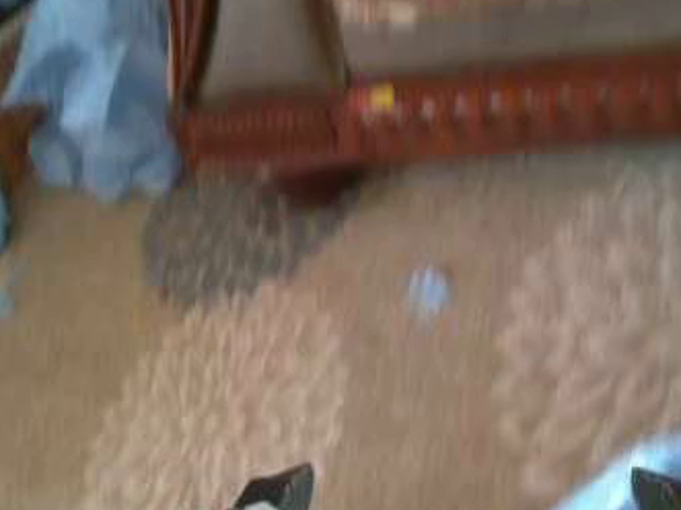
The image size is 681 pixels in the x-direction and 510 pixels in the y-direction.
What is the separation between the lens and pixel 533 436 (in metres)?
0.64

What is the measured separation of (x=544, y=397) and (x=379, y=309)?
22.8 centimetres

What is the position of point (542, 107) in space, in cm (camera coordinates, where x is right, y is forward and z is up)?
(22.0, 70.8, 12.0)

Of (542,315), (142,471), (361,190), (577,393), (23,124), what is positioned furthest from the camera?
(23,124)

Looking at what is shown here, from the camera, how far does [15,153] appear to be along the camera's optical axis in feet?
4.13

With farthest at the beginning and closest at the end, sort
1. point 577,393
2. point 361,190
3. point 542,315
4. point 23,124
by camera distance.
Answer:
point 23,124 → point 361,190 → point 542,315 → point 577,393

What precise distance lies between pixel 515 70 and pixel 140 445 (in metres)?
0.54

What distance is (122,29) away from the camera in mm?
1055

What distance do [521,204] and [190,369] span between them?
1.459 feet

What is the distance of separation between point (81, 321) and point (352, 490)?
50.4cm

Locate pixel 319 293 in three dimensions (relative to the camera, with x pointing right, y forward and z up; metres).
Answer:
(-0.022, 0.868, -0.037)

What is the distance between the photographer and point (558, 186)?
81.7 cm

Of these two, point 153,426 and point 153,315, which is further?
point 153,315

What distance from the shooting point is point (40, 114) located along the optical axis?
4.028 ft

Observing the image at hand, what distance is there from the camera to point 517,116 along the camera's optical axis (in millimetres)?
723

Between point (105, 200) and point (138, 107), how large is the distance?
6.69 inches

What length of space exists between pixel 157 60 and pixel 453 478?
0.68 metres

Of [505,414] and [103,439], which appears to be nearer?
[505,414]

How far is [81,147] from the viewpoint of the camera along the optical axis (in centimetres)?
110.6

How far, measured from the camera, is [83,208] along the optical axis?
3.873 feet

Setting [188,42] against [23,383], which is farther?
[23,383]

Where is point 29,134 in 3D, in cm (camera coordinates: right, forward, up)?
(-53.7, 126.0, 15.8)

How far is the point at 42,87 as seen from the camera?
113.1 centimetres
